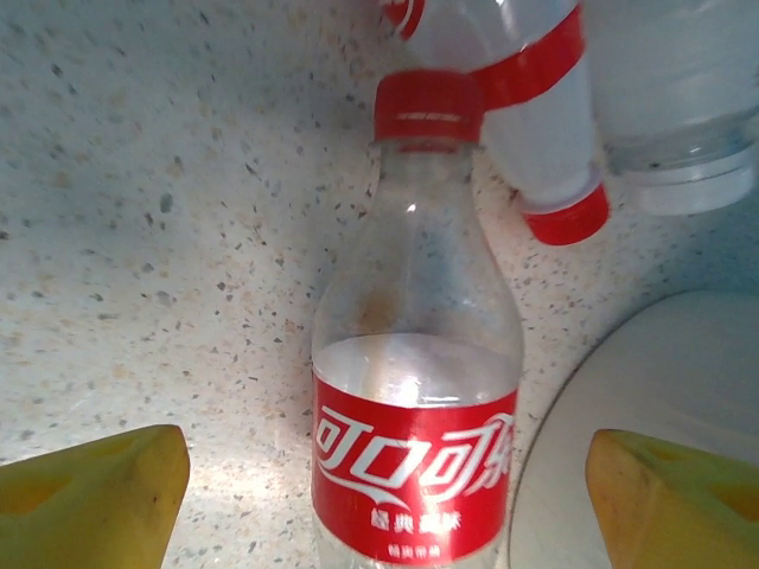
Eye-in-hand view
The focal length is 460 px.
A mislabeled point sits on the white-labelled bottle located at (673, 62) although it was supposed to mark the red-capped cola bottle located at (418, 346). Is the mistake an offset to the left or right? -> right
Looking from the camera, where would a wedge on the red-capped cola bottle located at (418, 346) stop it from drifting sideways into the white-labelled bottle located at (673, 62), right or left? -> right
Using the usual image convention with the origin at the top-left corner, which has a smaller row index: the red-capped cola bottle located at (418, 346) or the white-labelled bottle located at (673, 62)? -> the white-labelled bottle
